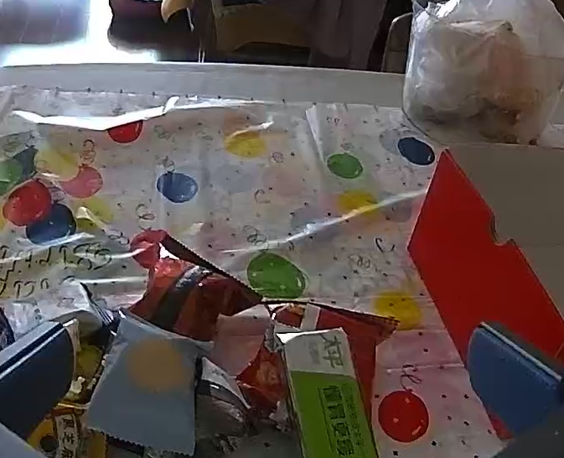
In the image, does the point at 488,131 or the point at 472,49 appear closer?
the point at 472,49

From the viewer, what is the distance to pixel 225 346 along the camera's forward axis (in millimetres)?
442

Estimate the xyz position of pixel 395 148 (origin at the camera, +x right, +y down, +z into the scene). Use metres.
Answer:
(0.126, -0.088, 0.690)

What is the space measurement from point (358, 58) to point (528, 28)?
5.107 feet

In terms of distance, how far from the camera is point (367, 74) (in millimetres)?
837

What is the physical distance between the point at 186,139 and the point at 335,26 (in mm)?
1563

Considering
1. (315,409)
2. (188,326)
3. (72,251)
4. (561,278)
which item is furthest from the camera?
(561,278)

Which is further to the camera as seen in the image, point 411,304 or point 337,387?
point 411,304

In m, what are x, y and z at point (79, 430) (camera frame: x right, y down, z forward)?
(-0.112, 0.114, 0.327)

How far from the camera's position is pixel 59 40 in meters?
2.592

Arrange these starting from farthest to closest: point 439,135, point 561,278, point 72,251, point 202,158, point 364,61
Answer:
point 364,61 → point 439,135 → point 202,158 → point 561,278 → point 72,251

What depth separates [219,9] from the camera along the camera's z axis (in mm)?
2090

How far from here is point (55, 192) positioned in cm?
53.2

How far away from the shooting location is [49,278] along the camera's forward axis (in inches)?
18.11

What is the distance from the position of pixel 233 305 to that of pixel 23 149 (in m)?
0.288

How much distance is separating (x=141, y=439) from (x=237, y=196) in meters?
0.296

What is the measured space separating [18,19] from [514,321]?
293.0 cm

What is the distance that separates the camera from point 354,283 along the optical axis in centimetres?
51.2

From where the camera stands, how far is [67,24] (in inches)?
108.24

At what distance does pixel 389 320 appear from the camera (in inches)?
17.49

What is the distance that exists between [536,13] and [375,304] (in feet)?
1.287

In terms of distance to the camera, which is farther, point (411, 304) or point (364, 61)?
point (364, 61)

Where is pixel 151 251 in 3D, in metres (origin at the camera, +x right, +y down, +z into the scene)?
(-0.106, 0.019, 0.503)
